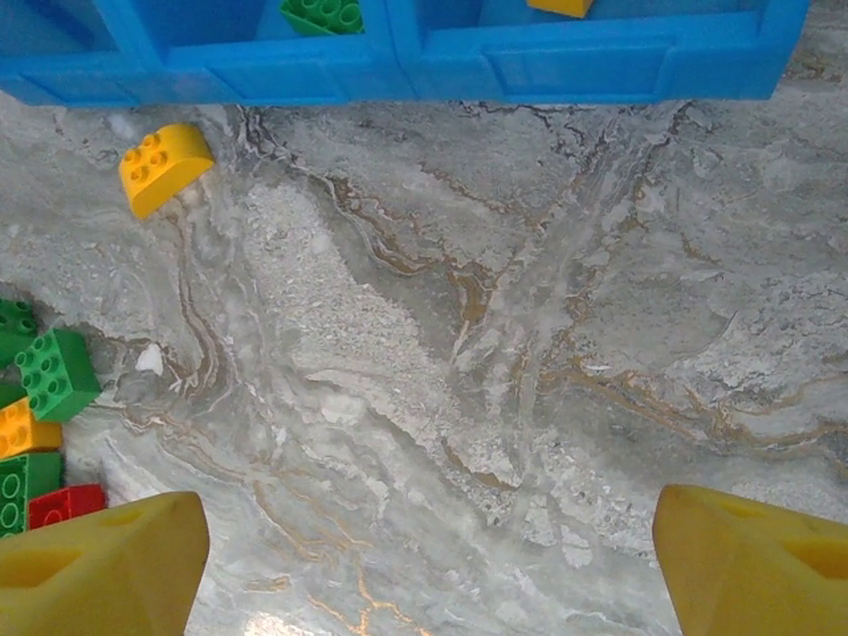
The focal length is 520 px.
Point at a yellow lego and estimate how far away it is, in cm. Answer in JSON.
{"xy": [172, 155], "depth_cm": 31.5}
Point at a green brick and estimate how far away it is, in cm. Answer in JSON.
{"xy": [60, 383], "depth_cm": 29.8}
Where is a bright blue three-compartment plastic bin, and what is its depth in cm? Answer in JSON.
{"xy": [698, 52], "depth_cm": 18.8}
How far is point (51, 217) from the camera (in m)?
0.37
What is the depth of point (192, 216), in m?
0.32
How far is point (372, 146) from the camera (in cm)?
29.1
